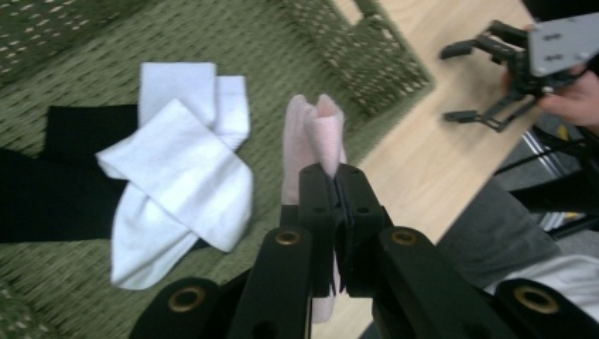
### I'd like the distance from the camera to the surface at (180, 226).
279 mm.

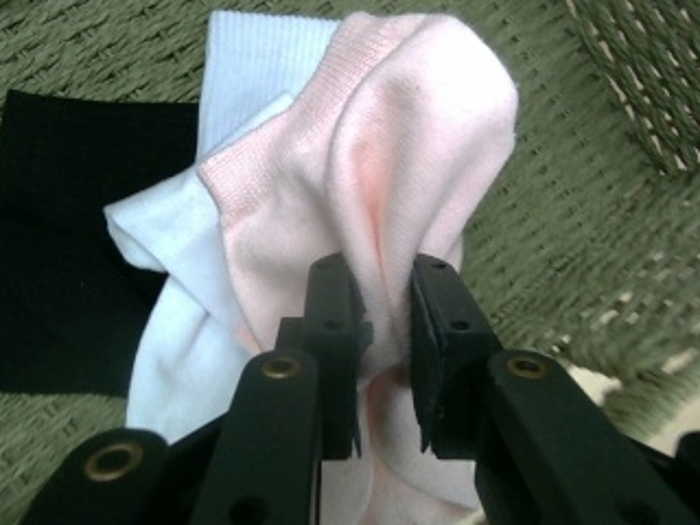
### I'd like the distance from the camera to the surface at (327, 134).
112 mm.

